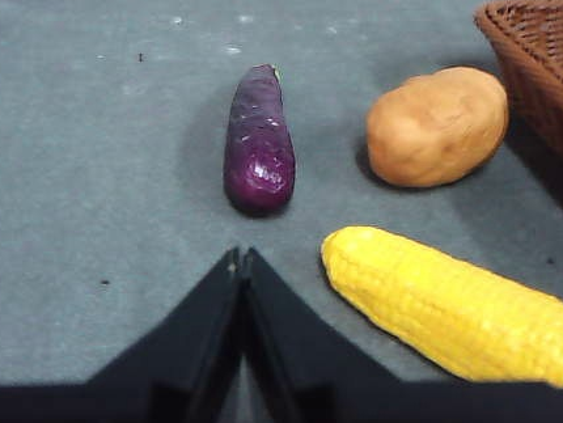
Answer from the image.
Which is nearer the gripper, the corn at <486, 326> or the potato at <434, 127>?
the corn

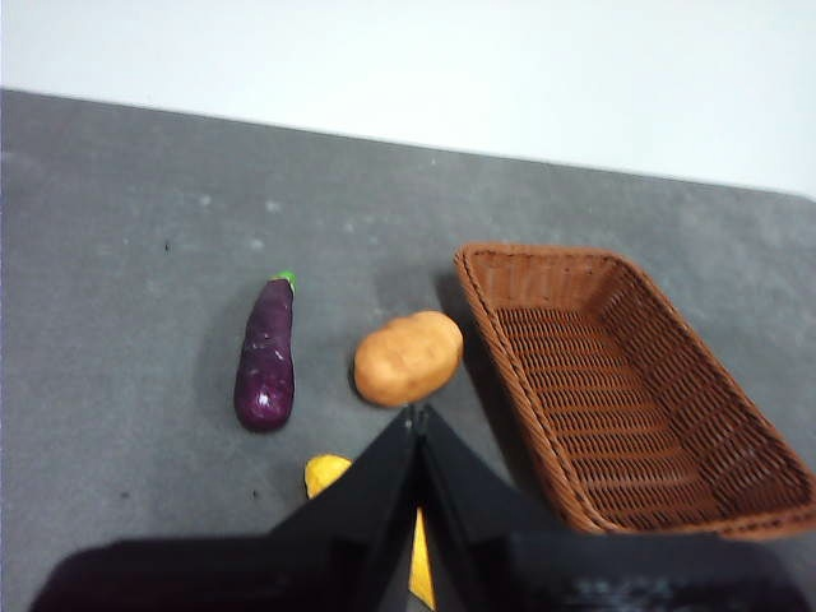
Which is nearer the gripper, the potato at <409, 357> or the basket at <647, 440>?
the potato

